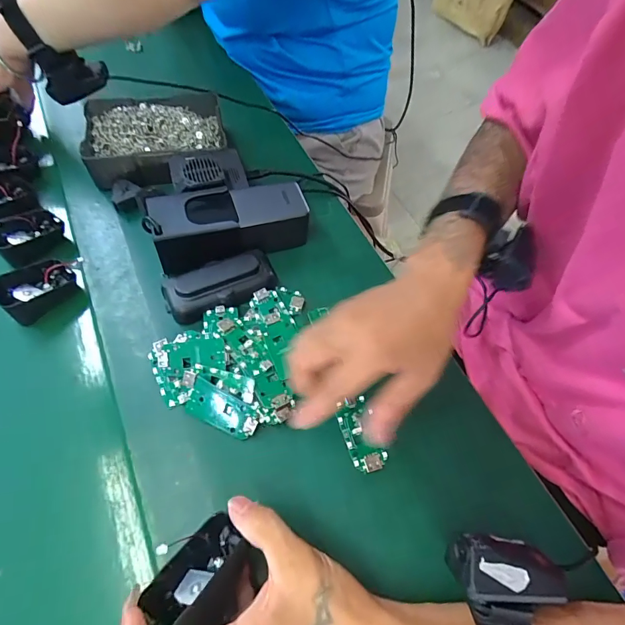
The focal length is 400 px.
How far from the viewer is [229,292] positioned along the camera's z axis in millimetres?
385

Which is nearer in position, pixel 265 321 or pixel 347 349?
pixel 347 349

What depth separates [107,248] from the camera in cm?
42.8

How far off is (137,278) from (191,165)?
132 mm

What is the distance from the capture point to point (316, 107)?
2.126ft

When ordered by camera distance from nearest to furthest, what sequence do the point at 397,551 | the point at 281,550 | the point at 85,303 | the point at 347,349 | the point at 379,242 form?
the point at 281,550
the point at 347,349
the point at 397,551
the point at 85,303
the point at 379,242

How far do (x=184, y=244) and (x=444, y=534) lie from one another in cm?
33.6

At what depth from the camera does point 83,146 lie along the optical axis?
1.472 feet

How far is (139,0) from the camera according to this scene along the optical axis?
411mm

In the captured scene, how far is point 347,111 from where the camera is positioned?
0.664 m

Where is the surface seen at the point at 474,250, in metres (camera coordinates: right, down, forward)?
(0.126, -0.048, 0.308)

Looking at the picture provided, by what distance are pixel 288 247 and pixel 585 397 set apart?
0.311m

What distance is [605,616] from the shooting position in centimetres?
25.0

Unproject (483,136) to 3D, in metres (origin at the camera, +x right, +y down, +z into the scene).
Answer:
(0.160, -0.165, 0.370)

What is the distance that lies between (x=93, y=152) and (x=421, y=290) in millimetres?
406

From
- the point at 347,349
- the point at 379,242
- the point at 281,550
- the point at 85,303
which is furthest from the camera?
the point at 379,242

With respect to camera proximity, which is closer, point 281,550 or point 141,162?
point 281,550

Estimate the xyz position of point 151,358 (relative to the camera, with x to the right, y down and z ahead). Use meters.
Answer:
(-0.147, 0.042, 0.362)

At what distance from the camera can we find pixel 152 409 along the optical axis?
1.116 feet

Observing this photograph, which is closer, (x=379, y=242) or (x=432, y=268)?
(x=432, y=268)

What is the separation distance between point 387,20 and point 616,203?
0.544 meters

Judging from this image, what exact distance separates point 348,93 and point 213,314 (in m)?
0.471

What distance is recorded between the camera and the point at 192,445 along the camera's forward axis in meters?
0.333
